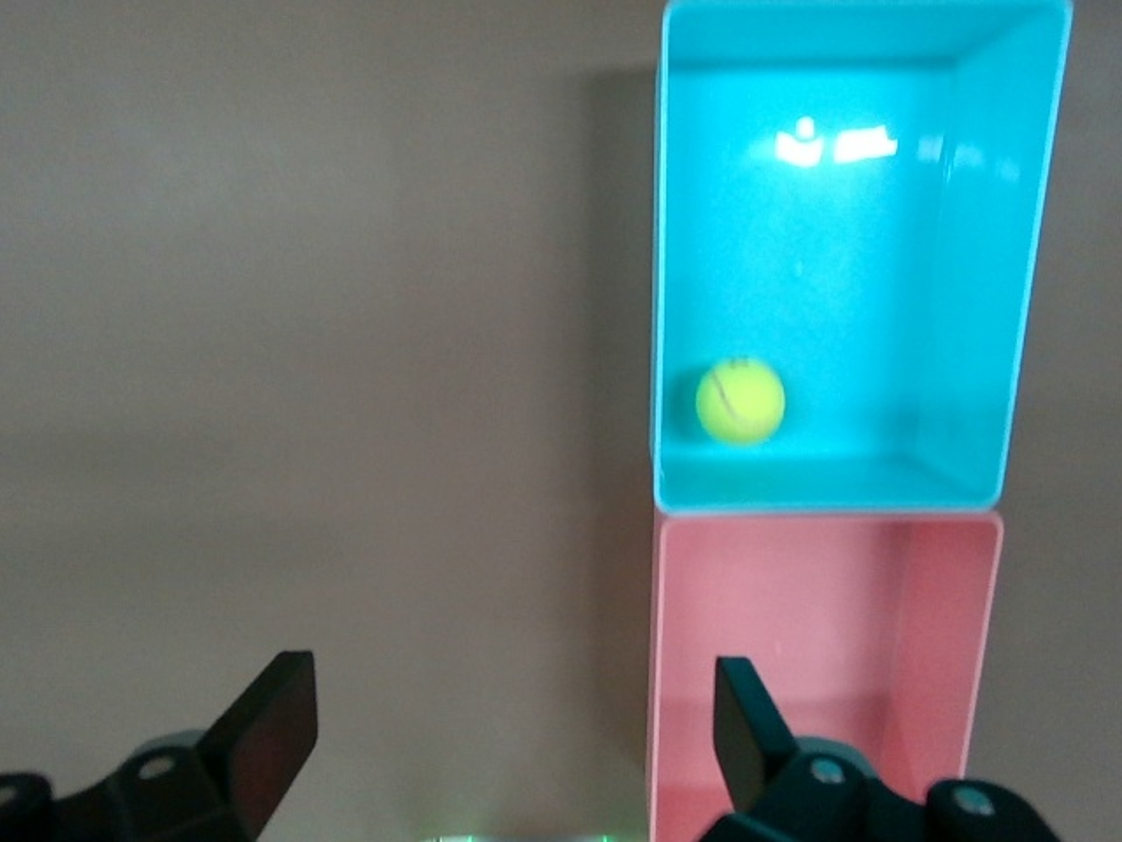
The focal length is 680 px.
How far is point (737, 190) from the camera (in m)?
0.512
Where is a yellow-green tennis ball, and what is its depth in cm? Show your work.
Pixel: (742, 402)
Opposite edges: (696, 402), (784, 402)
Size in pixels = 784 - 696 = 88 px
True size ≈ 6.4 cm
Distance = focal length × true size / size in pixels = 680 × 6.4 / 88 = 49.5 cm
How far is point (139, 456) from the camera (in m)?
0.558
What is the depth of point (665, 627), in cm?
59.2
